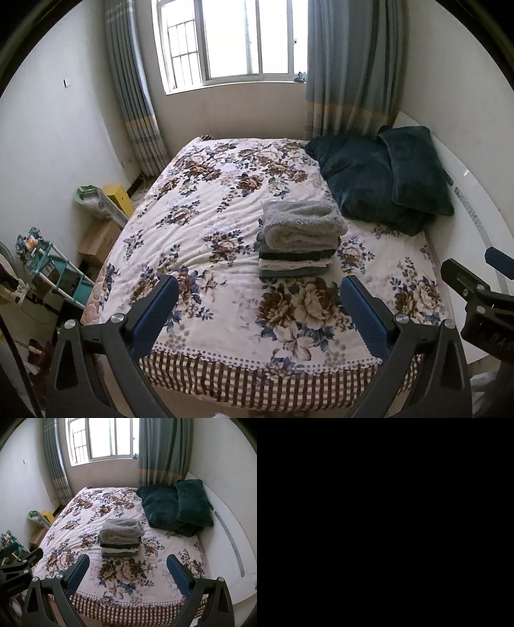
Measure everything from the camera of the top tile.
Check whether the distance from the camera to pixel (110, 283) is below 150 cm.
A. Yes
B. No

A.

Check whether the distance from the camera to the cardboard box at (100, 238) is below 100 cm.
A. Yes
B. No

B.

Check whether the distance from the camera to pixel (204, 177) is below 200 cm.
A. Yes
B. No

A.

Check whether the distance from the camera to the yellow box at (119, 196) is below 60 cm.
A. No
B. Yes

A.

